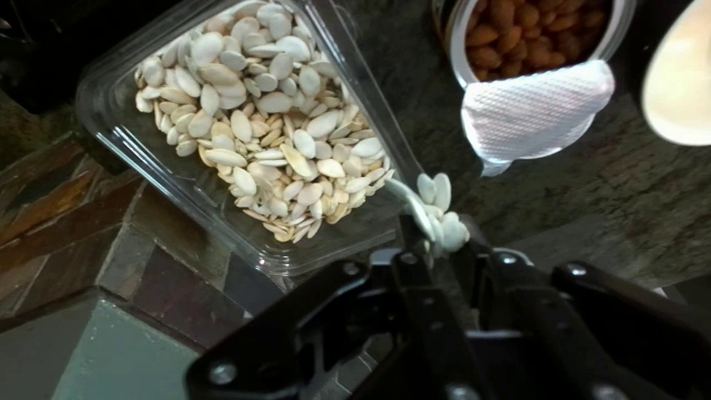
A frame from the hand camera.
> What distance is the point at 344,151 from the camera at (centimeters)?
26.6 cm
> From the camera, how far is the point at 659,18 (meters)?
0.207 m
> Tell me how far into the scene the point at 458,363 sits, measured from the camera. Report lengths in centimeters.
7.6 cm
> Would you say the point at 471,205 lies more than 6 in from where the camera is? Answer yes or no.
yes
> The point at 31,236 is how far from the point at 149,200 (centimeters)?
12.2 cm
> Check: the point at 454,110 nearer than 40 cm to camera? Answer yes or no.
yes
